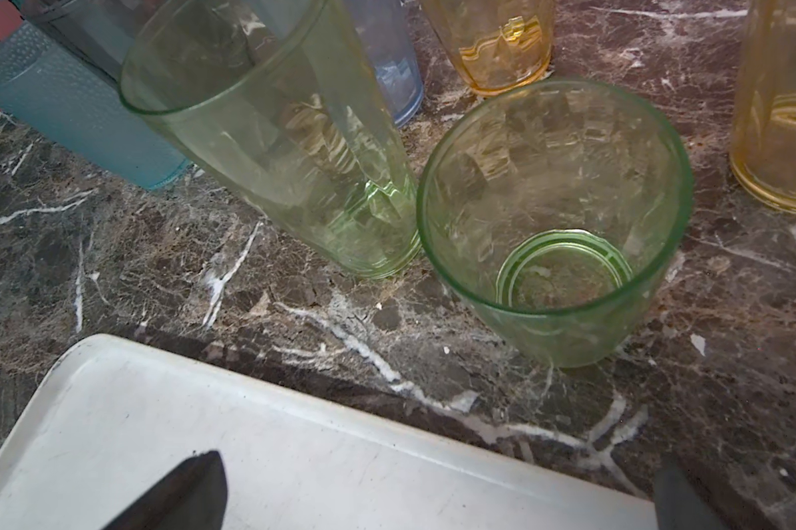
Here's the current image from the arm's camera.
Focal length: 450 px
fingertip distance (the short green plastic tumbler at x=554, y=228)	15 cm
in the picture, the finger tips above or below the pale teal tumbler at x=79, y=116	below
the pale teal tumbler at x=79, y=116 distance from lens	29 cm
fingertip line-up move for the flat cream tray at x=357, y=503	4 cm to the left, 10 cm down
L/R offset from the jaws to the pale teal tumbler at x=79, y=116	23 cm to the left
